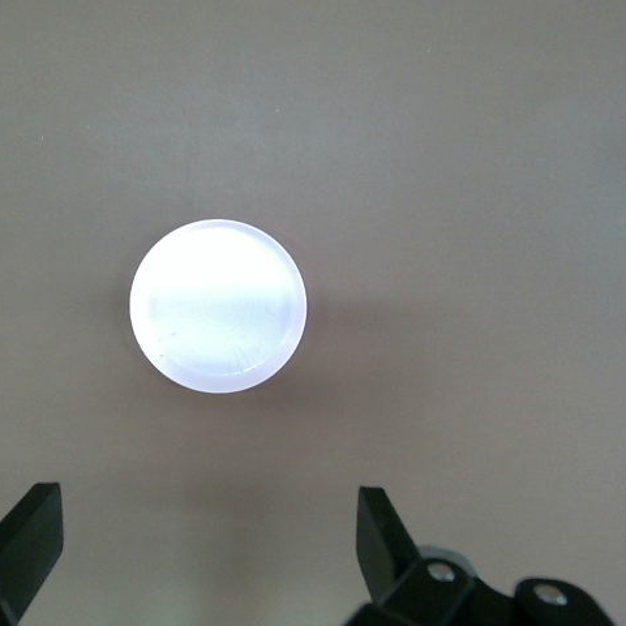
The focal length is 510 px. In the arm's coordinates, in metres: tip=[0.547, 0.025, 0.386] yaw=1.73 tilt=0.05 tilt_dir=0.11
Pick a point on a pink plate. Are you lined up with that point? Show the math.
Pink plate: pixel (218, 322)
Spot straight below the gripper: (234, 310)
Gap right in the picture ≈ -0.017 m
Gap up in the picture ≈ -0.013 m
Picture right, in the arm's axes = (cos(yaw), sin(yaw)) = (cos(1.73), sin(1.73)) = (-0.159, 0.987)
Picture up, in the arm's axes = (-sin(yaw), cos(yaw)) = (-0.987, -0.159)
Move = gap right · picture right + gap up · picture up = -0.017 · (-0.159, 0.987) + (-0.013) · (-0.987, -0.159) = (0.016, -0.015) m
Target = tip + move = (0.547, 0.025) + (0.016, -0.015) = (0.563, 0.010) m
Distance to move = √(0.016² + (-0.015)²) = 0.022 m
Lined up (within 0.02 m)? 0.022 ≥ 0.02, so no
